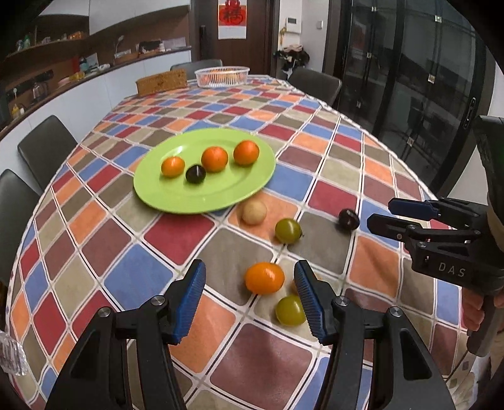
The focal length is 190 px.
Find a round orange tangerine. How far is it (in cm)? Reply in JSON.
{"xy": [172, 167], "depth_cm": 25.6}
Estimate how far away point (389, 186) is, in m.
0.287
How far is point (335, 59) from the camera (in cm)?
127.1
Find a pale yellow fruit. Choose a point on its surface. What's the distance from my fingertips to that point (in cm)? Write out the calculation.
Where the fingertips would meet: at (249, 265), depth: about 13.1 cm
Pale yellow fruit: at (254, 211), depth: about 21.0 cm
Ahead = object depth - fingertip depth = 21.0 - 13.1 = 7.9 cm
Right of the fingertips: about 0.5 cm
Down from the fingertips: about -3.8 cm
Distance = sqrt(ahead^2 + right^2 + down^2) = sqrt(7.9^2 + 0.5^2 + (-3.8)^2) = 8.8 cm
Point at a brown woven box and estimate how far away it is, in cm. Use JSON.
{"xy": [170, 80], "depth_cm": 70.4}
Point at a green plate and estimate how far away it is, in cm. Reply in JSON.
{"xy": [221, 190], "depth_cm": 25.3}
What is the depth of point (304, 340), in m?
0.140
